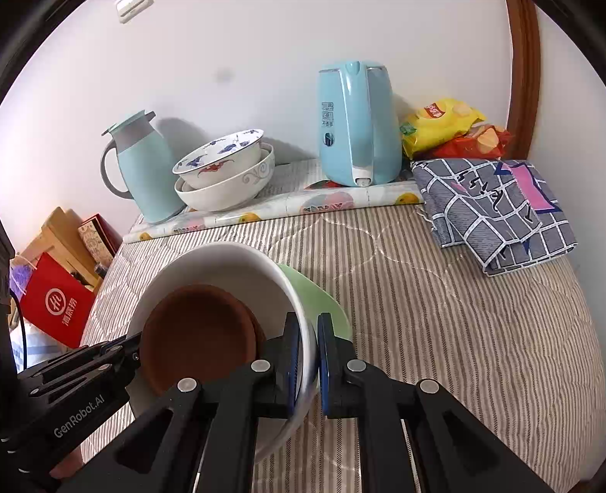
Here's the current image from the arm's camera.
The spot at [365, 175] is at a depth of 34.4 centimeters.
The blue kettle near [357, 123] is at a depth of 25.2 centimeters.
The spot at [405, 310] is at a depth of 23.4 centimeters.
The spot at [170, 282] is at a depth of 13.4 centimeters.
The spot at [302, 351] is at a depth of 8.9 centimeters.
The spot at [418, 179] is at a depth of 29.9 centimeters.
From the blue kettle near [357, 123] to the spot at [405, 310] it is 22.3 centimeters.
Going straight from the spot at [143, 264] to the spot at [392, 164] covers 48.3 centimeters.
